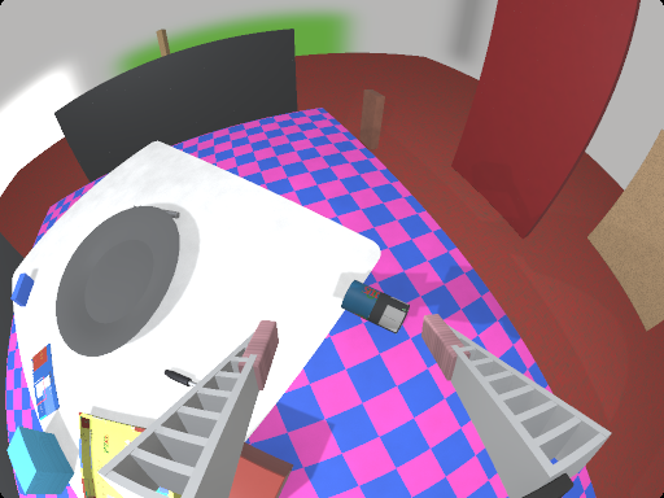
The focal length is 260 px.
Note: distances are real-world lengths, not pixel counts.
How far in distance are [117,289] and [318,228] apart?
0.236 metres

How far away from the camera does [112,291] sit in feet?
0.676

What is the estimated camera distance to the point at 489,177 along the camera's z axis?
1199 millimetres

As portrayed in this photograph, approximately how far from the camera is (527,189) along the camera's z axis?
0.992 m

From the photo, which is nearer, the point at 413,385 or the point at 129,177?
the point at 413,385

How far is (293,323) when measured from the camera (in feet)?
0.672

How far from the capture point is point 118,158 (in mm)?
509

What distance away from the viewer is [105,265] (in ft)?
0.739

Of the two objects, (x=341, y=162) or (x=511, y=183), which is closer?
(x=341, y=162)

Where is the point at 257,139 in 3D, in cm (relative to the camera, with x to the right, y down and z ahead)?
(-12.4, -18.2, 38.7)

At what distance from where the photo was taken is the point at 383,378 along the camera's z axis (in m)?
0.179

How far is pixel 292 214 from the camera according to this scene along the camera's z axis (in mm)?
280

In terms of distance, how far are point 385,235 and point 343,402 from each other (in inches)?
6.64

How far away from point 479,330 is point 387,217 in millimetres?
155

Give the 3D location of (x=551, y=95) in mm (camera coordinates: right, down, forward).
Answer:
(938, -656, 663)

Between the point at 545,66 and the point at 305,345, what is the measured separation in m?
1.333

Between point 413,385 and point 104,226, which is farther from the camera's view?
point 104,226
